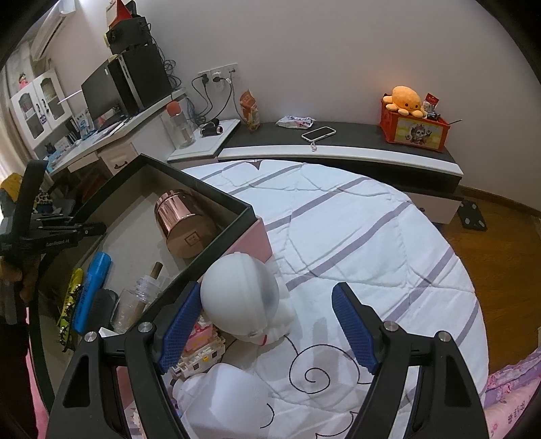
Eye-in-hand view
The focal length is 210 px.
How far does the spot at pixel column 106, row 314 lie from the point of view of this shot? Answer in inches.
around 5.7 in
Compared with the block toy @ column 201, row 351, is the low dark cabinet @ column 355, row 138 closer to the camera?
no
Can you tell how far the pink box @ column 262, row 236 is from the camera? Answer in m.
around 0.159 m
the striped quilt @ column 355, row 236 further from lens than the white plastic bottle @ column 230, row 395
yes
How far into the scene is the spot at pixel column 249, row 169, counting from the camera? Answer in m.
around 0.264 m
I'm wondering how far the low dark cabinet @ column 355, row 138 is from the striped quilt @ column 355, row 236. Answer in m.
around 0.865 m
